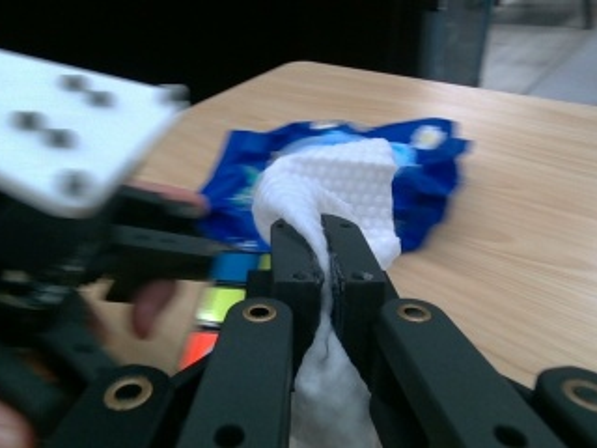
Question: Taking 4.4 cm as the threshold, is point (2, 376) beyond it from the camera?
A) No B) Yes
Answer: B

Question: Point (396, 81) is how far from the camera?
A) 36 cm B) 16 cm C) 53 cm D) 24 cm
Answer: C

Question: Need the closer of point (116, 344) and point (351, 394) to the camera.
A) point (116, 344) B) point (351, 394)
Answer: B

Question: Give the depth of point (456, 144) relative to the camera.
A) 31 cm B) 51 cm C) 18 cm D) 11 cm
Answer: A

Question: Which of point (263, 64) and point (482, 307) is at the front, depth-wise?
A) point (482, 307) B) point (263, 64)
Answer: A

